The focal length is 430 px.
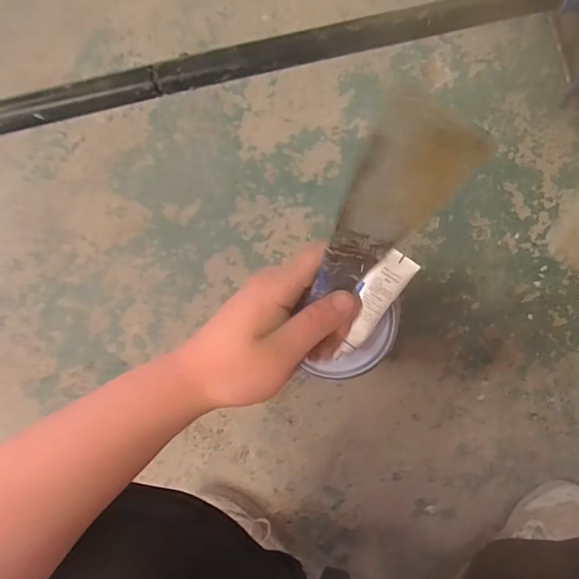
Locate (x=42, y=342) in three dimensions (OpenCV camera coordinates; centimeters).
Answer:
(-41.6, 9.9, 86.6)

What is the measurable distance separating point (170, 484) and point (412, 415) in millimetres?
429

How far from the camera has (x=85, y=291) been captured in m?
0.839

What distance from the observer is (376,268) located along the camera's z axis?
514mm

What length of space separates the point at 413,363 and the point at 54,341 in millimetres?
634

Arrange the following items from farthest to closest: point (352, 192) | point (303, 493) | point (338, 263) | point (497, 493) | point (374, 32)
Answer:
point (303, 493), point (497, 493), point (374, 32), point (338, 263), point (352, 192)

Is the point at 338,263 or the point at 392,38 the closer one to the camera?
the point at 338,263

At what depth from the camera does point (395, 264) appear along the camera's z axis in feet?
1.687

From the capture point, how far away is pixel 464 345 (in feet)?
2.108

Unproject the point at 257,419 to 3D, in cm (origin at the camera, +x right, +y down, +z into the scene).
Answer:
(-4.4, 22.5, 76.0)

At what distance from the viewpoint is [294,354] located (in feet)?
0.879

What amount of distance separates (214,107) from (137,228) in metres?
0.240

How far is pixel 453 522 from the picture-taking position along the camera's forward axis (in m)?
0.645

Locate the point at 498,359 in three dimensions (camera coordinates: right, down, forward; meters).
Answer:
(0.335, 0.113, 0.634)

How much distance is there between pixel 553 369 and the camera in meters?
0.616

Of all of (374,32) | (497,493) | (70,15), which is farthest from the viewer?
(70,15)

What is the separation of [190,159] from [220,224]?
0.403 feet

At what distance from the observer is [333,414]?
715 mm

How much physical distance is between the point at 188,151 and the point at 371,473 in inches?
24.47

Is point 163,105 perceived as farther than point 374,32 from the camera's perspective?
Yes

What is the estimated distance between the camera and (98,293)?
2.738 ft

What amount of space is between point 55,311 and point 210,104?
452 millimetres

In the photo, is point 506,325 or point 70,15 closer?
point 506,325
